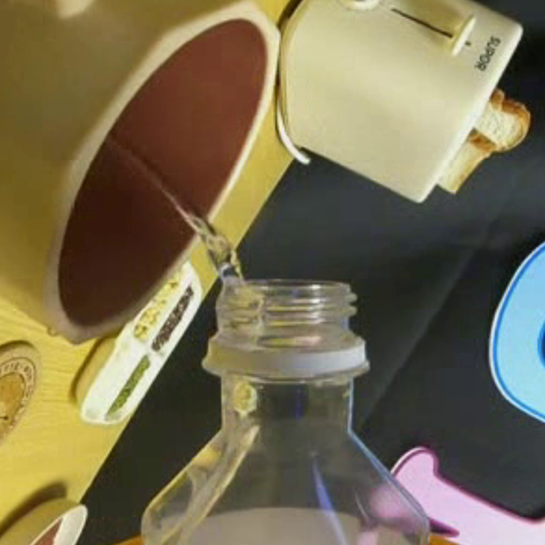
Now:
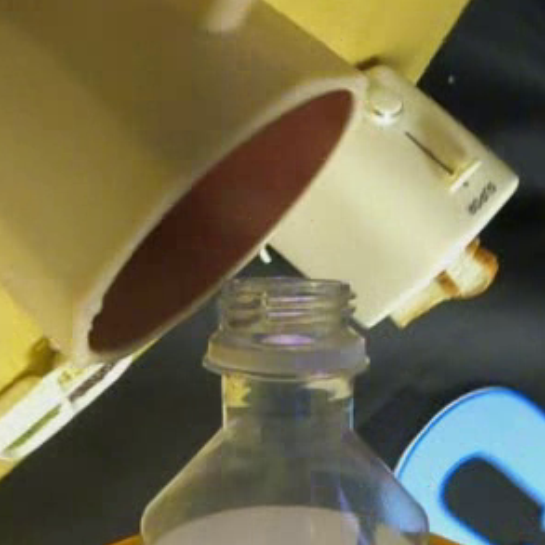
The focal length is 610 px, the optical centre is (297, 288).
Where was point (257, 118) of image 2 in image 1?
[128, 85]
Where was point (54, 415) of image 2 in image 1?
[145, 367]
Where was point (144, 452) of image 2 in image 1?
hidden
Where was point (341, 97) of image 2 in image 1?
[228, 31]
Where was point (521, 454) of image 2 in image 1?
out of view
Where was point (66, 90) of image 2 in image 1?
out of view
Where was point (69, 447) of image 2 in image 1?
[180, 389]
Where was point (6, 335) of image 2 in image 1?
hidden
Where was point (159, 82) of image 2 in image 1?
[27, 85]
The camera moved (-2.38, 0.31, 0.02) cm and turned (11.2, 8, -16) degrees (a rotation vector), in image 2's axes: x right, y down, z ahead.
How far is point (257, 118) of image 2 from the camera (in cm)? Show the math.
Match in image 1: (128, 85)
Lens distortion: too large to triangulate
Estimated depth ≈ 8.5 cm
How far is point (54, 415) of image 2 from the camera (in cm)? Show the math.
Match in image 1: (145, 367)
Lens distortion: too large to triangulate
Estimated depth ≈ 40.0 cm
